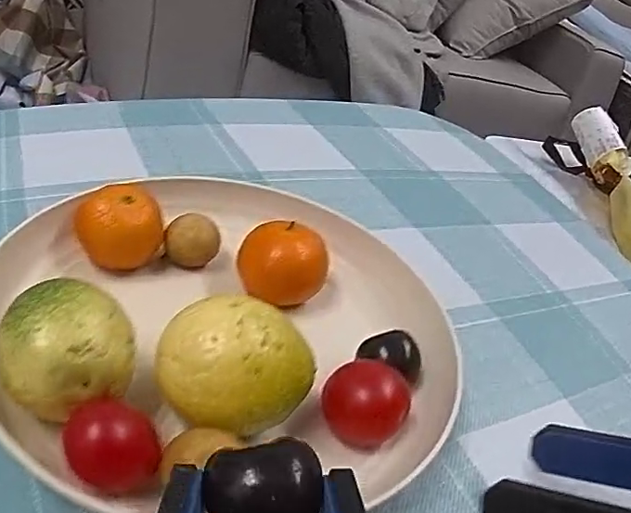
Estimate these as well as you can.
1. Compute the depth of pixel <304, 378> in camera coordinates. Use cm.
18.1 centimeters.
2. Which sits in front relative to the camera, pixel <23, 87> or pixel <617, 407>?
Pixel <617, 407>.
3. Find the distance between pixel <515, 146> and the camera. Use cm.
84.3 centimeters.
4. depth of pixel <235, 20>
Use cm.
90.2 centimeters.
